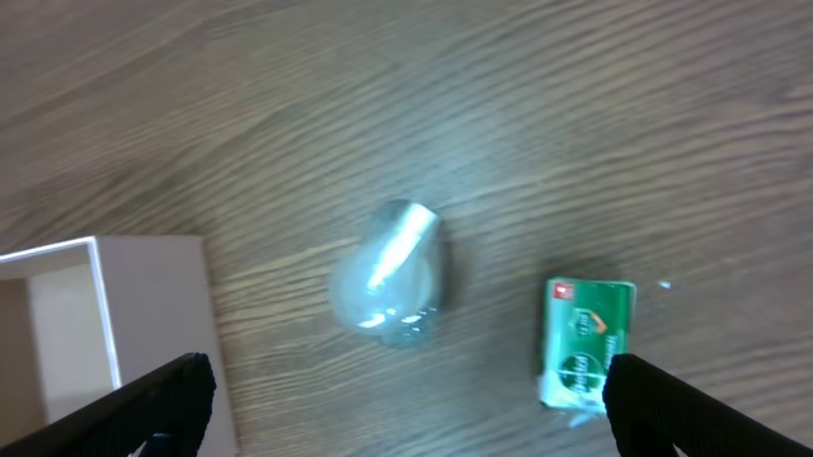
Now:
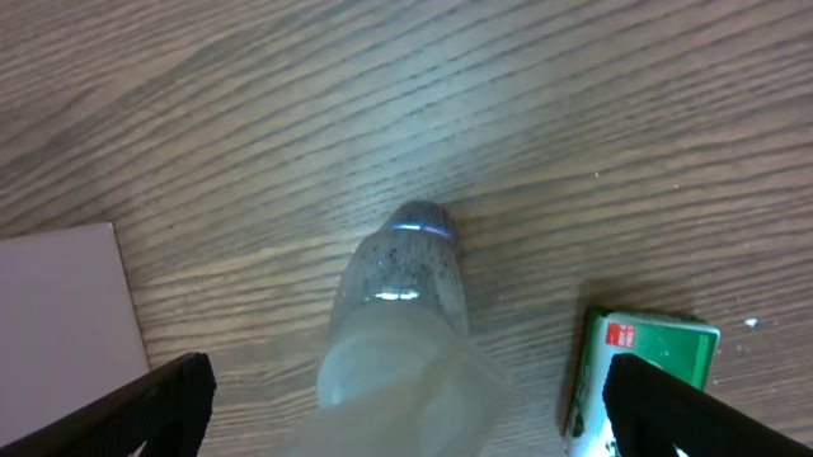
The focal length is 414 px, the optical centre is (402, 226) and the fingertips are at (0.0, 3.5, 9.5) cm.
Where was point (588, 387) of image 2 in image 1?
[546, 335]
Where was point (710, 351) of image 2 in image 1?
[629, 299]
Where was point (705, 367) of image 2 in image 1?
[626, 311]
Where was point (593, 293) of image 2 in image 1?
[548, 269]
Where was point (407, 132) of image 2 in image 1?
[407, 162]
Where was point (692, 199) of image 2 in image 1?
[609, 197]
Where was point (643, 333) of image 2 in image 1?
[580, 289]
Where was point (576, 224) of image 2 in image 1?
[529, 218]
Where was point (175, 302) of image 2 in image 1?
[242, 293]
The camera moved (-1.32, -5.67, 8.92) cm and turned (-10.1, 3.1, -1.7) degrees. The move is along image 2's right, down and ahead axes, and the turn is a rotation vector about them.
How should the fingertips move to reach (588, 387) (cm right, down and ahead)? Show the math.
Match in image 1: (546, 335)
Lens distortion: small
Corrected for the turn = (546, 335) rotated by (10.1, -3.1, 1.7) degrees = (515, 262)
Disparity in y = 262 - 387 = -125 px
Pixels from centre = 262 - 226 = 36 px
Depth = (focal length × move down - pixels from centre × move ahead) / disparity = (414 × (-5.67) - 36 × 8.92) / (-125) = (-2347.38 - 321.12) / (-125) = -2668.5 / (-125) = 21.3 cm
Right of the camera = (x - centre x) × depth / focal length = (588 - 402) × 21.3 / 414 = 9.6 cm
Down from the camera = (y - centre y) × depth / focal length = (387 - 226) × 21.3 / 414 = 8.3 cm
From the fingertips = (right, down, depth) - fingertips = (9.6, 8.3, 21.3) - (0.0, 3.5, 9.5) = (9.6, 4.8, 11.8) cm
Is that point where the fingertips would close? no
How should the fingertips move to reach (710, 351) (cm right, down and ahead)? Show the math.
Match in image 1: (629, 299)
Lens distortion: small
Corrected for the turn = (629, 299) rotated by (10.1, -3.1, 1.7) degrees = (596, 230)
Disparity in y = 230 - 351 = -121 px
Pixels from centre = 230 - 226 = 4 px
Depth = (focal length × move down - pixels from centre × move ahead) / disparity = (414 × (-5.67) - 4 × 8.92) / (-121) = (-2347.38 - 35.68) / (-121) = -2383.06 / (-121) = 19.7 cm
Right of the camera ≈ 14.8 cm
Down from the camera ≈ 6.0 cm
From the fingertips = (right, down, depth) - fingertips = (14.8, 6.0, 19.7) - (0.0, 3.5, 9.5) = (14.8, 2.5, 10.2) cm
Is that point where the fingertips would close? no
